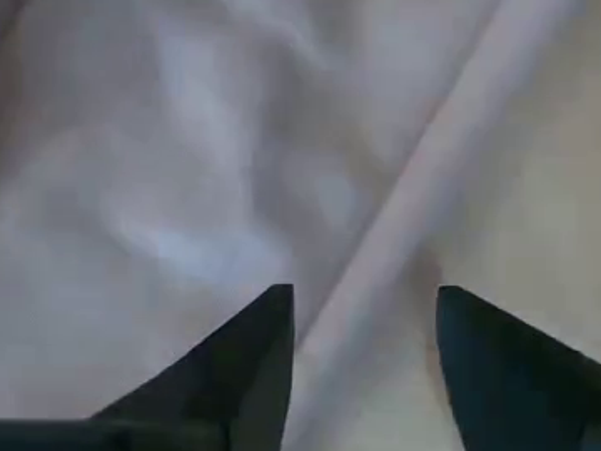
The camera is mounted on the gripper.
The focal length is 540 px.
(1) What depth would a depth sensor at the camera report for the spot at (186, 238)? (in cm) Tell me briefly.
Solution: That's 15 centimetres.
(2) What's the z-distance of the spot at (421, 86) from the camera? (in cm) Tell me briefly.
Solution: Depth: 15 centimetres.
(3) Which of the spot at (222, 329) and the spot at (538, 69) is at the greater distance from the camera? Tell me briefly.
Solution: The spot at (538, 69), it's more distant.
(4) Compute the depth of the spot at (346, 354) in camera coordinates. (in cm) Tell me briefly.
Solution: Estimated at 15 centimetres.
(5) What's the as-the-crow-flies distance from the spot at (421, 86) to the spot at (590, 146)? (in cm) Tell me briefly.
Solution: Roughly 5 centimetres in a straight line.
